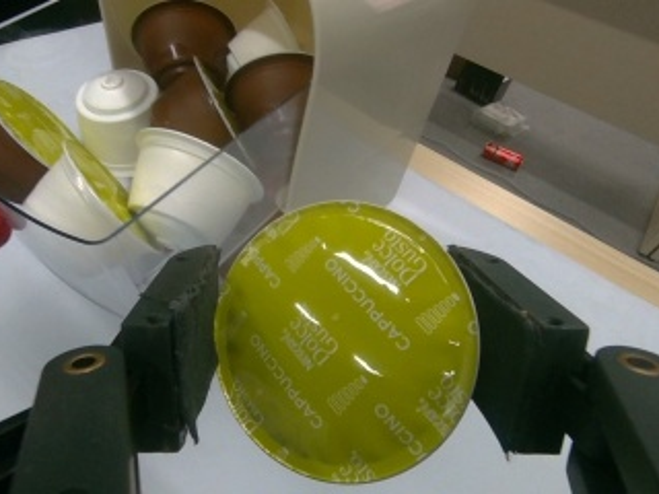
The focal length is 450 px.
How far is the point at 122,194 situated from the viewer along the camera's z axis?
17.5 cm

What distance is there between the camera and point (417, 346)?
8.0 centimetres

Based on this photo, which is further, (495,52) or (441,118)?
(441,118)

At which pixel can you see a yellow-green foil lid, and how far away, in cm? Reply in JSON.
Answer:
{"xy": [349, 340], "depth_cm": 8.1}

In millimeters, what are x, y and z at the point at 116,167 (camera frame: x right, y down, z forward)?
(-98, -36, 197)

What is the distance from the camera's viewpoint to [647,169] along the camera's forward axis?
6.292 ft

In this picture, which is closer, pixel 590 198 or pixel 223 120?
pixel 223 120

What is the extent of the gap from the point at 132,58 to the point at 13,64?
5.4 cm

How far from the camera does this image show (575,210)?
5.340 feet

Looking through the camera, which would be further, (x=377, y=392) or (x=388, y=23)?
(x=388, y=23)

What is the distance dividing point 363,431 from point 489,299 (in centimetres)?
3.3

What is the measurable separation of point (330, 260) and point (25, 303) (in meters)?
0.252

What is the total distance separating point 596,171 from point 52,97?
2.020 m

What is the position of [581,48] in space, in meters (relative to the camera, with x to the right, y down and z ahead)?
(0.690, -0.548, 1.291)

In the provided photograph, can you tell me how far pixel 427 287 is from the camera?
0.266 feet

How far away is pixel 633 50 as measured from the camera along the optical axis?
48.53 inches

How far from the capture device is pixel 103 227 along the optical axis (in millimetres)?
148

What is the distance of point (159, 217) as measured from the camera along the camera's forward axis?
0.442ft
